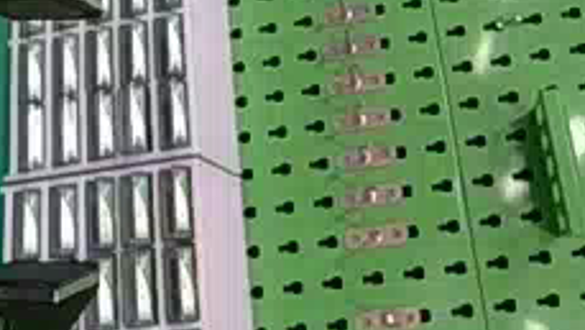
Along the viewing direction, how far away is the point at (478, 323)?
A) 0.637 m
B) 1.104 m
A
How far does the point at (374, 95) lie from the point of view of this shot?
A) 0.711 m
B) 1.988 m
C) 0.425 m
D) 1.189 m
A
Checking: how far is the point at (369, 249) from my camera right now?
A) 0.340 m
B) 0.678 m
B
Tell me the distance between the camera and the point at (417, 190).
A) 0.174 m
B) 0.678 m
C) 0.088 m
D) 0.343 m
B
I'd like the distance from the camera to the point at (545, 11).
A) 0.683 m
B) 0.311 m
A
Where along the depth axis is the point at (341, 11), counting from the camera?
A) 0.743 m
B) 0.350 m
A
I want to know how far the point at (458, 85) is from the camera.
A) 0.691 m
B) 1.178 m
A
